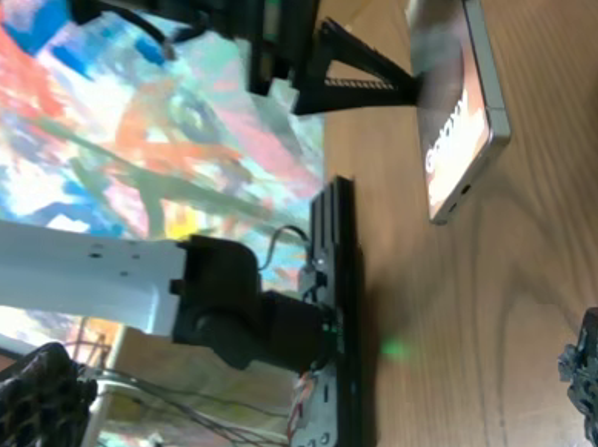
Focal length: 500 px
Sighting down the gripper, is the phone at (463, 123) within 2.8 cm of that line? No
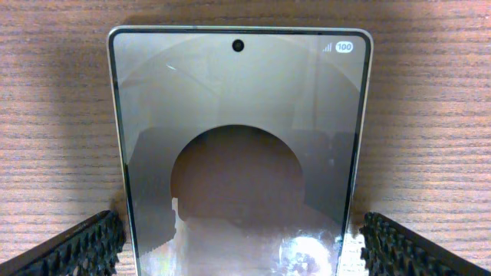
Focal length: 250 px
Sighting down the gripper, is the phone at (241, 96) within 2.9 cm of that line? No
